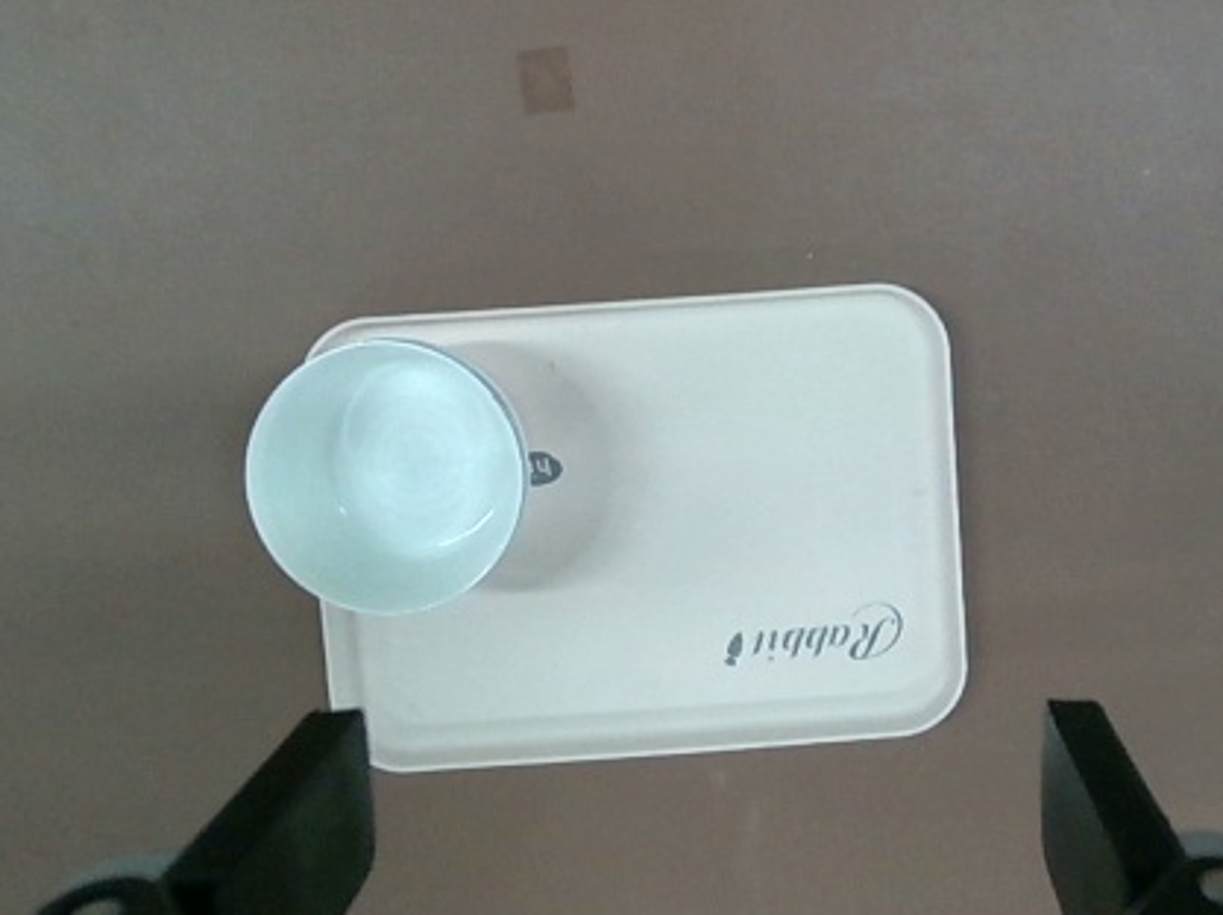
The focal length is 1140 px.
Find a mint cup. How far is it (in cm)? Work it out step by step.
Pixel: (385, 453)
Opposite edges: (387, 341), (387, 614)
Size in pixels = 614 - 341 = 273 px
Physical size: about 12.0 cm
Distance = focal length * physical size / size in pixels = 1140 * 12.0 / 273 = 50.1 cm
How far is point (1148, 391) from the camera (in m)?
0.551
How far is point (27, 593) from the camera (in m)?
0.547
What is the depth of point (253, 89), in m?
0.533
